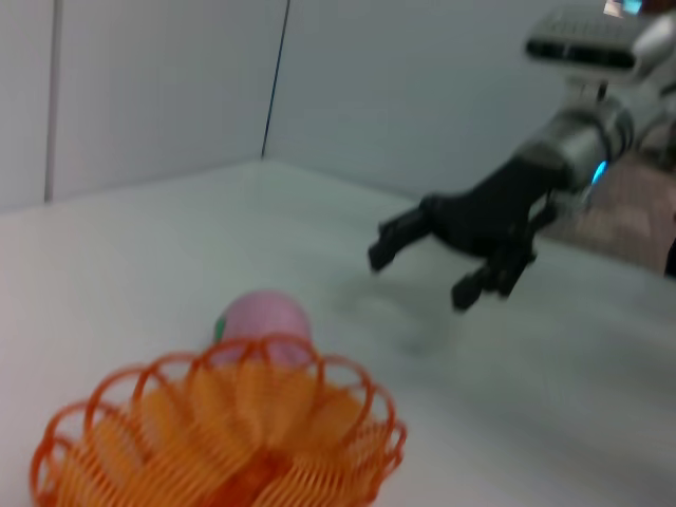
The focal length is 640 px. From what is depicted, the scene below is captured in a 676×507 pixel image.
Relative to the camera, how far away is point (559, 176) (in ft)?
1.431

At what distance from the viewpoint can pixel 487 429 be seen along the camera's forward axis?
0.377 metres

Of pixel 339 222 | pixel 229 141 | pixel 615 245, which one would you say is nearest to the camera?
pixel 339 222

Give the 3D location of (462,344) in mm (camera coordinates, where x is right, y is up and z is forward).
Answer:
(97, -65, 475)

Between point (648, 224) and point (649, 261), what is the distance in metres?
0.697

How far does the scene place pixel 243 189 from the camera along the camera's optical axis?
0.738m

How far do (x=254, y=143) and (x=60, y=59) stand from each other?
0.348 meters

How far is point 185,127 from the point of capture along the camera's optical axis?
711mm

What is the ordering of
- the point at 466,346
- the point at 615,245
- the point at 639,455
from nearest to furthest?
the point at 639,455 < the point at 466,346 < the point at 615,245

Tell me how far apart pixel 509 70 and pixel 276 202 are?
12.46 inches

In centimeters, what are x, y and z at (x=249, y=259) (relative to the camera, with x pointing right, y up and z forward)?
(-6.9, -0.2, 54.6)

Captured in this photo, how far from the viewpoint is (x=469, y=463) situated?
13.53 inches

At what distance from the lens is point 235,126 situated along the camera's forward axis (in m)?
0.799

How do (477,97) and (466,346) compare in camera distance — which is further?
(477,97)

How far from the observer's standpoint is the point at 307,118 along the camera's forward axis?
2.820 feet

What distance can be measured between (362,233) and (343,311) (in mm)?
199

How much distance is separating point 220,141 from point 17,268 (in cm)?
37.6

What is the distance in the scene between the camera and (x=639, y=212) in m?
3.384

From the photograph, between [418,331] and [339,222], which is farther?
[339,222]

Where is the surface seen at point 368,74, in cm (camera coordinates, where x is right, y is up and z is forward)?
(4.7, 23.1, 81.5)

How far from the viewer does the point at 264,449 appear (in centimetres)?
27.6

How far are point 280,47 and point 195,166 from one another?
20.8 cm

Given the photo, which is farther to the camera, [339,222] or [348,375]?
[339,222]
